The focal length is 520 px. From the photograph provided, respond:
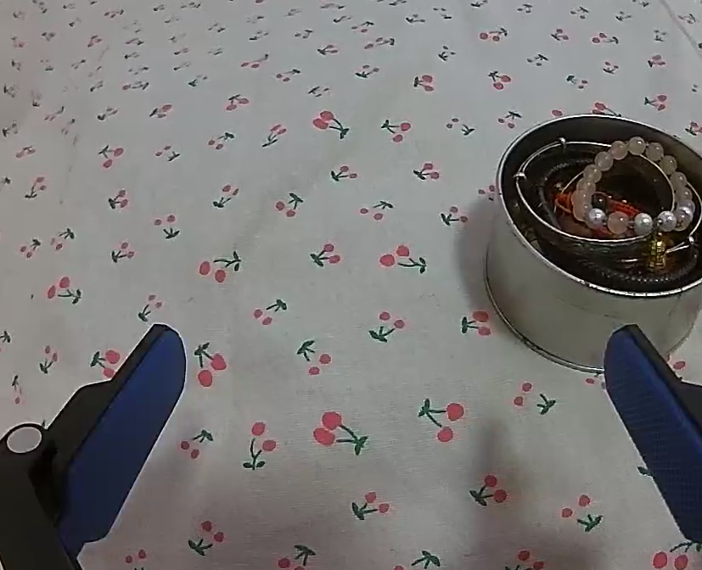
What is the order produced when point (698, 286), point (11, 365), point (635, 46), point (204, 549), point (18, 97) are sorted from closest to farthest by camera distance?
point (698, 286), point (204, 549), point (11, 365), point (635, 46), point (18, 97)

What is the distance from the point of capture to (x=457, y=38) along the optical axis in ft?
0.992

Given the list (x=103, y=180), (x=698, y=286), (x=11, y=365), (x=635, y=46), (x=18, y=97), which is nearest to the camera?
(x=698, y=286)

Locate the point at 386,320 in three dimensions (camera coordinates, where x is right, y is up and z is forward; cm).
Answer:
(1.4, -1.4, 20.3)

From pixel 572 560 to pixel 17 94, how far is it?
0.426 metres

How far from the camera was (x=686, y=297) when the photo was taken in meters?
0.146

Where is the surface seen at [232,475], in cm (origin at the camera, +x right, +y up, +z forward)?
(-4.4, -7.1, 18.1)

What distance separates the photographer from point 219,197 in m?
0.242

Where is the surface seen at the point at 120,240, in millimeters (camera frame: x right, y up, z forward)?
(-111, 18, 236)

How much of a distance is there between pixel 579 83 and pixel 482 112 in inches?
2.75

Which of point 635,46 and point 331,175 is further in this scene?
point 635,46

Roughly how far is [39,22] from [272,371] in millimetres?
395

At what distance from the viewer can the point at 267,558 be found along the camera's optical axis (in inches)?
6.42

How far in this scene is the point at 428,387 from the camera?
18.7 centimetres

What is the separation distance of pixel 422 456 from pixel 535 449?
3.9 centimetres

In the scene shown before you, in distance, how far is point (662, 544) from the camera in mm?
141

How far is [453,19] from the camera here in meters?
0.311

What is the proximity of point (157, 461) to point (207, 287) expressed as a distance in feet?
0.256

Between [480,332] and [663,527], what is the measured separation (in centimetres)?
10.3

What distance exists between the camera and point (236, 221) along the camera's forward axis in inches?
9.26

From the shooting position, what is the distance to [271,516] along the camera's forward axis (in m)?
0.171

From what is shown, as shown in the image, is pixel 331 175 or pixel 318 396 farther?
pixel 331 175

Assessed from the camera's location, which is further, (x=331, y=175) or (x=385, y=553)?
(x=331, y=175)
